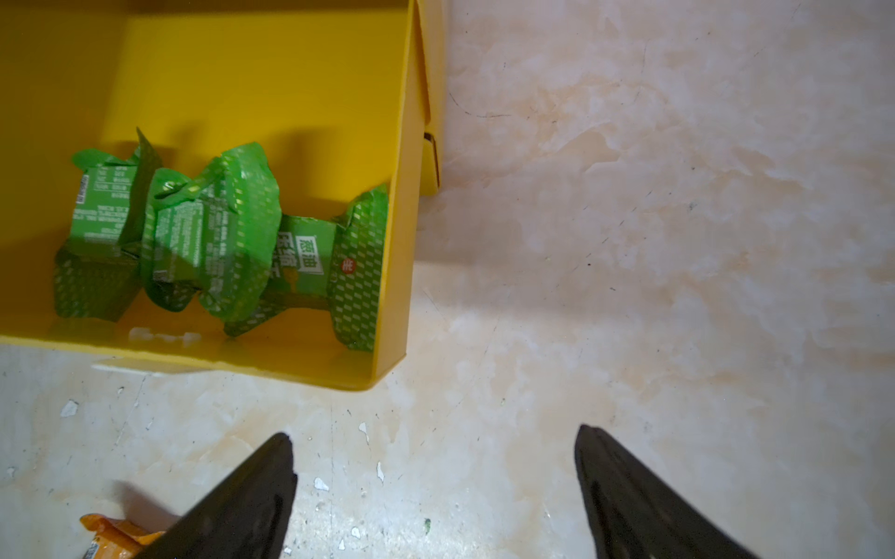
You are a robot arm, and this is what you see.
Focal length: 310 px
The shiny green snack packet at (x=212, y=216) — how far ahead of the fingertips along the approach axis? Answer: Around 6.5 centimetres.
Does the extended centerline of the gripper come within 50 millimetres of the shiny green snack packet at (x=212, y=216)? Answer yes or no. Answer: No.
